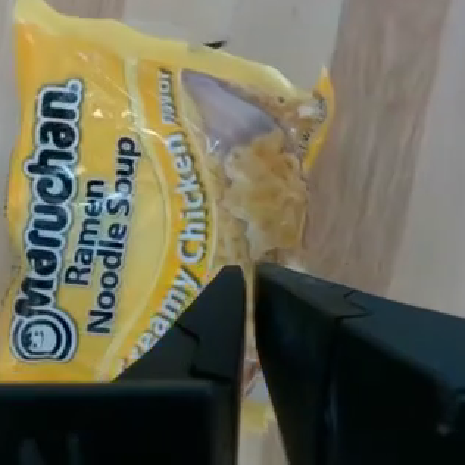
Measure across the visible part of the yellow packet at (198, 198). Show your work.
Real size ≈ 10.1 cm
Edges: (9, 187), (305, 205)
Size in pixels = √((305 − 9)² + (205 − 187)²) = 297 px
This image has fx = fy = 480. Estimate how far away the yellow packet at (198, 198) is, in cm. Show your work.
Distance from the camera = focal length × real size / size in pixels = 480 × 10.1 / 297 = 16.3 cm
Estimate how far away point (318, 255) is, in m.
0.205
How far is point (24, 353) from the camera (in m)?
0.162
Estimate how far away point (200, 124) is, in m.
0.160
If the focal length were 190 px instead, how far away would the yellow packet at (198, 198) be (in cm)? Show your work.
Distance from the camera = focal length × real size / size in pixels = 190 × 10.1 / 297 = 6.5 cm
